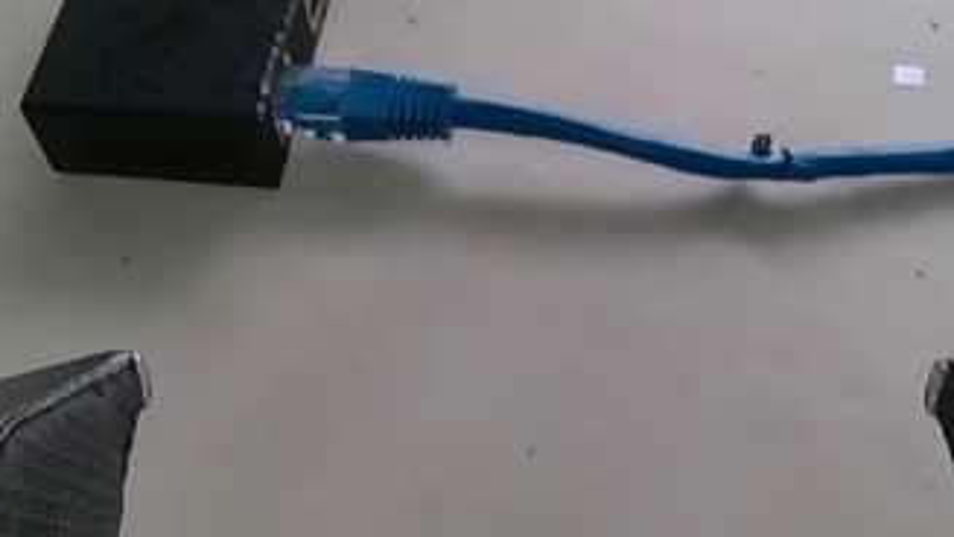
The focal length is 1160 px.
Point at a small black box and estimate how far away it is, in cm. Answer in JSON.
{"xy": [196, 4], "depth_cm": 21.4}
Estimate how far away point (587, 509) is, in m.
0.180
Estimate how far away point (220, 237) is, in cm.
21.3
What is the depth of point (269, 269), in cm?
21.0
